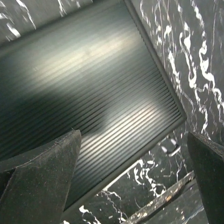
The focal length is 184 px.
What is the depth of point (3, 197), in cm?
6.2
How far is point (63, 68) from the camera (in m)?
0.20
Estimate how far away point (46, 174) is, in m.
0.09
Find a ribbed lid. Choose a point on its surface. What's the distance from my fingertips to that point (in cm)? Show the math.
Where the fingertips would meet: at (133, 135), depth ≈ 14.9 cm
Ribbed lid: at (83, 84), depth ≈ 21.6 cm
Forward = object depth - fingertip depth = 21.6 - 14.9 = 6.7 cm
Right of the fingertips ≈ -6.0 cm
Down from the fingertips ≈ -5.3 cm
Total distance = sqrt(forward^2 + right^2 + down^2) = sqrt(6.7^2 + (-6.0)^2 + (-5.3)^2) = 10.4 cm
